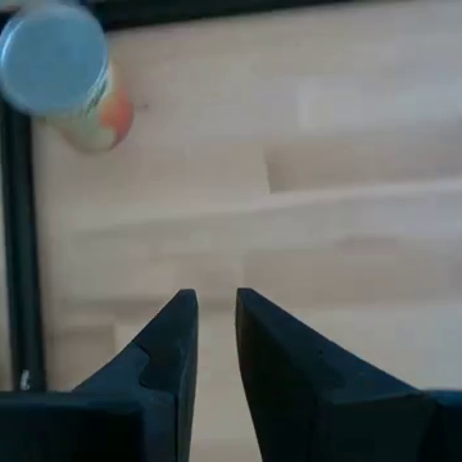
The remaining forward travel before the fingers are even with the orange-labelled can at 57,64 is 17.0 cm.
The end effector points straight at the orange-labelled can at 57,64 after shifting 8.0 cm to the left and 6.7 cm up.
